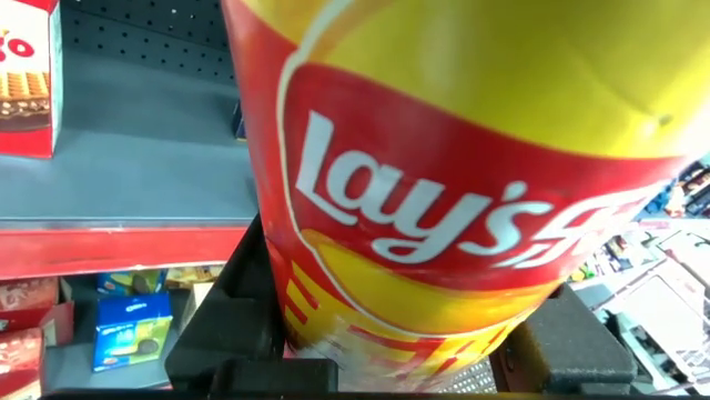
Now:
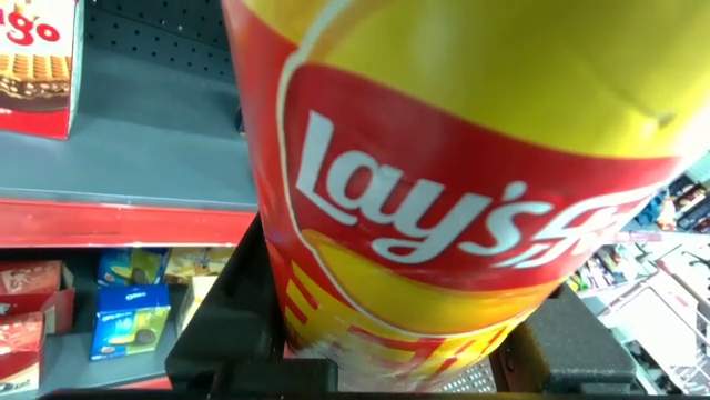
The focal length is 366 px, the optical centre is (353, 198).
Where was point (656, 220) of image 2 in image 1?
[664, 207]
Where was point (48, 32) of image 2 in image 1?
[21, 48]
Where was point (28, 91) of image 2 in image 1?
[5, 111]
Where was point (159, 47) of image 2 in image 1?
[148, 49]
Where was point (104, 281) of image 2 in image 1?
[105, 289]
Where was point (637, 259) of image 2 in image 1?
[643, 244]
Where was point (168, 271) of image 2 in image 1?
[169, 277]
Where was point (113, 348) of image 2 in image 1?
[116, 359]
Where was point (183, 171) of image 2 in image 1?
[177, 186]
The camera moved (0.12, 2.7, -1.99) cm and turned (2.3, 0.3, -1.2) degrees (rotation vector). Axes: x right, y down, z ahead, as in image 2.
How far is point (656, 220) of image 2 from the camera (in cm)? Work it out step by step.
In image 1: (664, 207)
Lens distortion: small
Without the rotation = (664, 207) rotated by (-2.3, -0.3, 1.2) degrees = (661, 228)
Parallax in y = 228 − 220 = 8 px, too small to triangulate
Depth ≈ 121.8 cm
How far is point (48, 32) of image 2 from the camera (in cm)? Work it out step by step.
In image 1: (21, 48)
Lens distortion: small
Without the rotation = (21, 48) rotated by (-2.3, -0.3, 1.2) degrees = (26, 57)
Parallax in y = 57 − 32 = 25 px
Pixels from centre = 57 − 198 = -141 px
Depth = (focal length × move down − pixels from centre × move ahead) / parallax = (366 × 2.7 − (-141) × (-1.99)) / 25 = (988.2 − 280.59) / 25 = 707.61 / 25 = 28.3 cm
